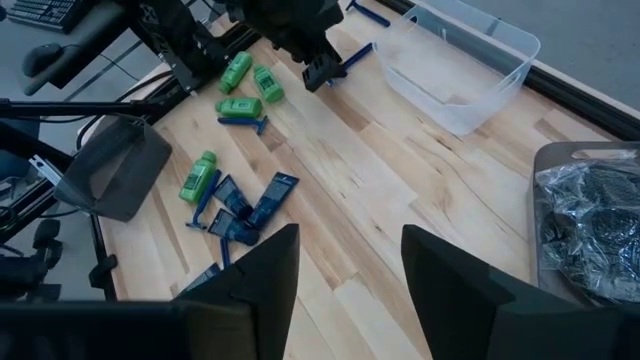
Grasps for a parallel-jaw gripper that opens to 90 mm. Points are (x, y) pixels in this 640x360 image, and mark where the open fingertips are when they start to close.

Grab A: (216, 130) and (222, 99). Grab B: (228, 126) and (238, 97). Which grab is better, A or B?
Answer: B

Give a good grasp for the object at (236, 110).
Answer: [[230, 131], [240, 95]]

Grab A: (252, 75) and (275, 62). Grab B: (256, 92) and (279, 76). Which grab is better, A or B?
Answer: B

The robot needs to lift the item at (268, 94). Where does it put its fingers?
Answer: [[256, 93], [280, 76]]

